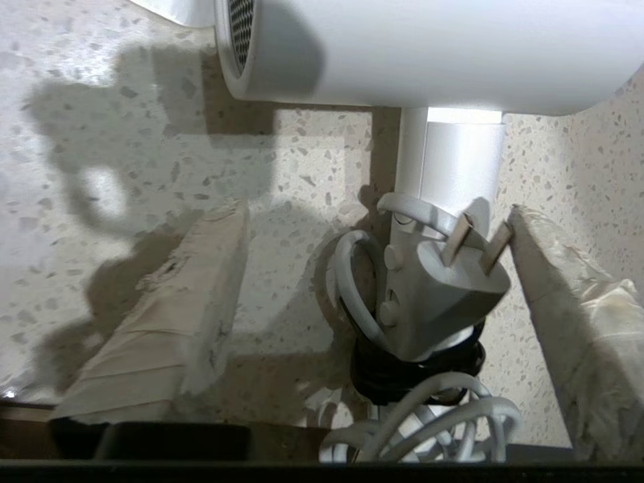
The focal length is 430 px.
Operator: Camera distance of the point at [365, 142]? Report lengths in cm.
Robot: 26.2cm.
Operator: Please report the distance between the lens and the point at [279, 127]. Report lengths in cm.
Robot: 24.8cm.
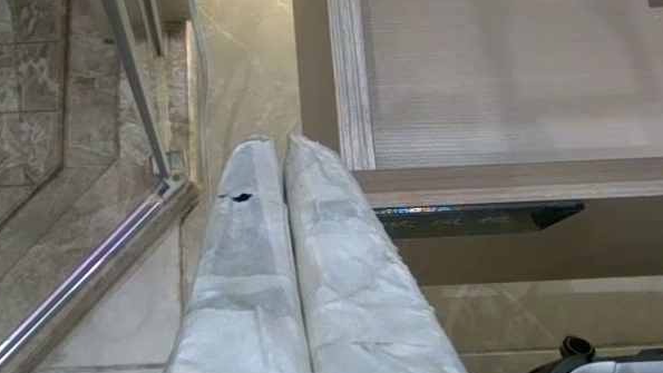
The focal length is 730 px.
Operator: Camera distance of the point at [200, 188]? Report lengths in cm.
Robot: 43.1cm.
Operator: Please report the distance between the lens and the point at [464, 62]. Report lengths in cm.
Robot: 31.6cm.
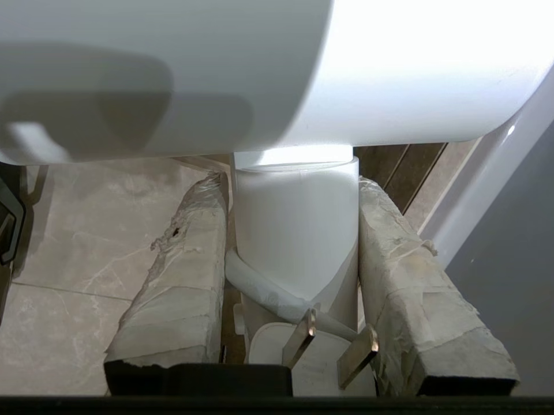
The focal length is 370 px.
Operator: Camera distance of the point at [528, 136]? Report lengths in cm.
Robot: 34.2cm.
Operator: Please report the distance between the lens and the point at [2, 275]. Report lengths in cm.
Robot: 52.8cm.
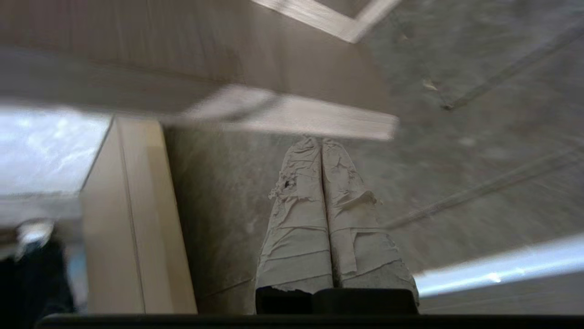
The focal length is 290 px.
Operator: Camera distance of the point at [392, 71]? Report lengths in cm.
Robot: 31.4cm.
